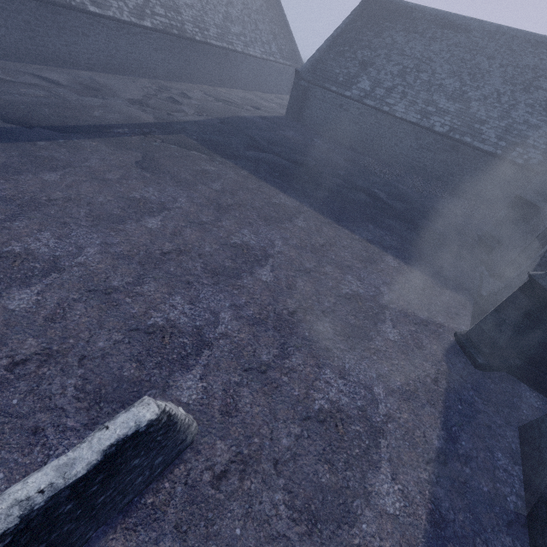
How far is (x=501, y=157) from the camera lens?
16.0 m

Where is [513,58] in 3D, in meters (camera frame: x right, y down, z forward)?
(15.44, -13.84, 17.61)

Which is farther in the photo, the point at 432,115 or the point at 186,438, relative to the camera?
the point at 432,115

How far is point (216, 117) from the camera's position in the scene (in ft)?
55.4

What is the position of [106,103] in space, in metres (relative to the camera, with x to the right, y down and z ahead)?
(-8.19, -8.32, 13.41)

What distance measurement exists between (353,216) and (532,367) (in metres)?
7.09

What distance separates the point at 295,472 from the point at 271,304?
10.4 feet

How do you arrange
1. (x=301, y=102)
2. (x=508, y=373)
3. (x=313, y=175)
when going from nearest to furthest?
1. (x=508, y=373)
2. (x=313, y=175)
3. (x=301, y=102)

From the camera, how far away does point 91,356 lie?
432 centimetres

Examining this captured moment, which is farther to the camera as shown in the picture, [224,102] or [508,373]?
[224,102]

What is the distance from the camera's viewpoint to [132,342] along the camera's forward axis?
4672 mm

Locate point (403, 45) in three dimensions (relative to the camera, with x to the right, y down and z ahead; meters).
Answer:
(9.32, -16.29, 19.56)

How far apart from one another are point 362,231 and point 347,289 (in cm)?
382

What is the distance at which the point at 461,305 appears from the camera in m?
8.26

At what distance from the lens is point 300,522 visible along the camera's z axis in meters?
3.48

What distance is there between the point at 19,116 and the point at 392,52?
22.7m

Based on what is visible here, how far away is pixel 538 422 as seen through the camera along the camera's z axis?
16.7 ft

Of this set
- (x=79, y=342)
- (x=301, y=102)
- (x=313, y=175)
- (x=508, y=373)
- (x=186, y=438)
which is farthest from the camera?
(x=301, y=102)

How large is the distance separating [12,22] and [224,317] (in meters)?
20.3

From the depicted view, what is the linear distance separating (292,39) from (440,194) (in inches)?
1113

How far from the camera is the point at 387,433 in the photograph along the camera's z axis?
183 inches

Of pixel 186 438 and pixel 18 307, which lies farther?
pixel 18 307

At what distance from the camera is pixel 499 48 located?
709 inches
